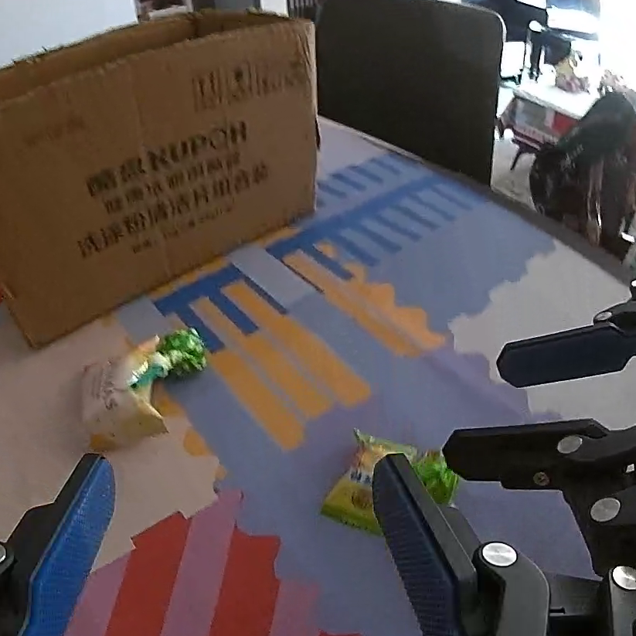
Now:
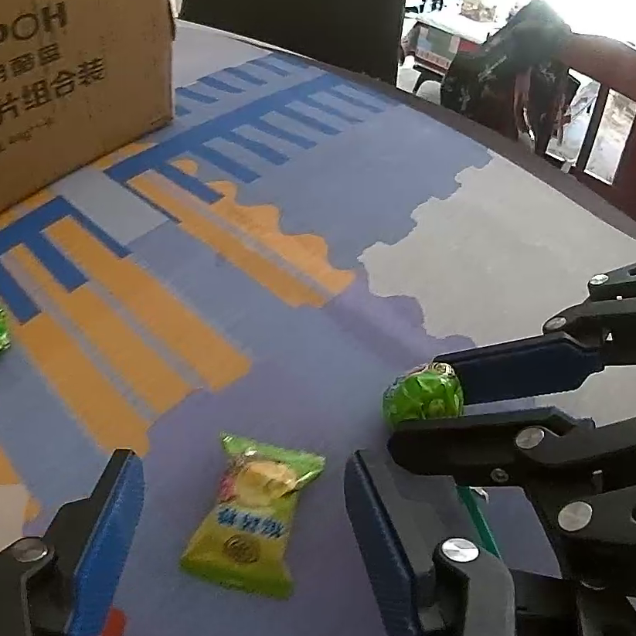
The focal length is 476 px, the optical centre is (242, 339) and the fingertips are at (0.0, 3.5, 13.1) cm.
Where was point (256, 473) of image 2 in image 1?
[375, 452]
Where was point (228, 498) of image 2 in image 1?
[358, 465]
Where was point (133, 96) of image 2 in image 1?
[288, 193]
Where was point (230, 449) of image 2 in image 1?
[360, 436]
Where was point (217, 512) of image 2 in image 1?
[350, 473]
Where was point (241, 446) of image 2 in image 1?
[366, 436]
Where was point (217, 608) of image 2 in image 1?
[341, 538]
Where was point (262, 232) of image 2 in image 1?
[382, 304]
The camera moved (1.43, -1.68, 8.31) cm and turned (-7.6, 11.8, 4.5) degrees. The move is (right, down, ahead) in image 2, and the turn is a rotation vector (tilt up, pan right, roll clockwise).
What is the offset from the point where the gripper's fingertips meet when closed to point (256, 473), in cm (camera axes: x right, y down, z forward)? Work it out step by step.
Match in image 1: (375, 452)
Lens distortion: small
Corrected for the turn = (375, 452) rotated by (7.6, -11.8, -4.5) degrees = (278, 378)
Shift in y = 378 - 473 = -95 px
Pixels from centre = 378 - 339 = 39 px
Depth = (focal length · move down - pixels from centre · move ahead) / shift = (476 · (-1.68) - 39 · 8.31) / (-95) = (-799.68 - 324.09) / (-95) = -1123.77 / (-95) = 11.8 cm
Right of the camera = (x - centre x) · depth / focal length = (256 - 242) · 11.8 / 476 = 0.3 cm
Down from the camera = (y - centre y) · depth / focal length = (473 - 339) · 11.8 / 476 = 3.3 cm
Offset = (right, down, depth) - fingertips = (0.3, 3.3, 11.8) - (0.0, 3.5, 13.1) = (0.3, -0.2, -1.3) cm
Is that point where the fingertips would close? yes
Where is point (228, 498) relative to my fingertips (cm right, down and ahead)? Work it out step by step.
Match in image 1: (358, 465)
Lens distortion: small
Corrected for the turn = (358, 465) rotated by (7.6, -11.8, -4.5) degrees = (263, 391)
Shift in y = 391 - 498 = -107 px
Pixels from centre = 391 - 339 = 52 px
Depth = (focal length · move down - pixels from centre · move ahead) / shift = (476 · (-1.68) - 52 · 8.31) / (-107) = (-799.68 - 432.12) / (-107) = -1231.8 / (-107) = 11.5 cm
Right of the camera ≈ -0.4 cm
Down from the camera ≈ 4.0 cm
Offset = (right, down, depth) - fingertips = (-0.4, 4.0, 11.5) - (0.0, 3.5, 13.1) = (-0.4, 0.5, -1.6) cm
Is that point where the fingertips would close? yes
